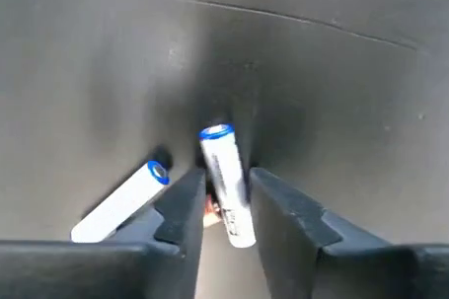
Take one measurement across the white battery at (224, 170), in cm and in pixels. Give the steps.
Real size ≈ 4.4 cm
Edges: (214, 125), (242, 247)
Apparent size = √((242 − 214)² + (247 − 125)²) = 125 px
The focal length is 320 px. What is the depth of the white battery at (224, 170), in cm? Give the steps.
Distance from the camera = focal length × real size ÷ apparent size = 320 × 4.4 ÷ 125 = 11.3 cm
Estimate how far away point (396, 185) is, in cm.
11.4
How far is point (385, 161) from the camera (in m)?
0.112
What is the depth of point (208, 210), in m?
0.111
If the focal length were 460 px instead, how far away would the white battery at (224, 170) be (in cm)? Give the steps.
Distance from the camera = focal length × real size ÷ apparent size = 460 × 4.4 ÷ 125 = 16.2 cm
